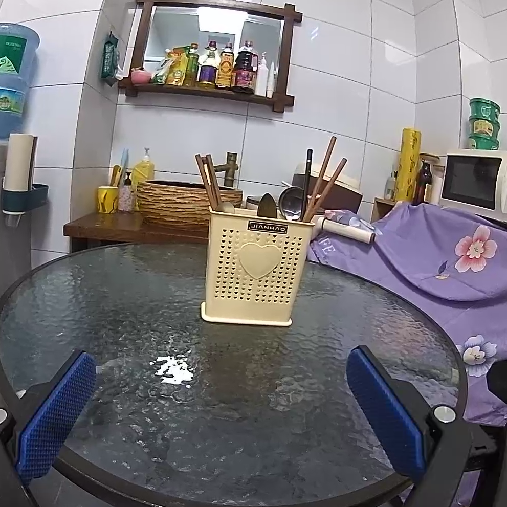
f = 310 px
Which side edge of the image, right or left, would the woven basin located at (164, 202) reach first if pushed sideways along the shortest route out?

left

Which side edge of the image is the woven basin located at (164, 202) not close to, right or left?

right

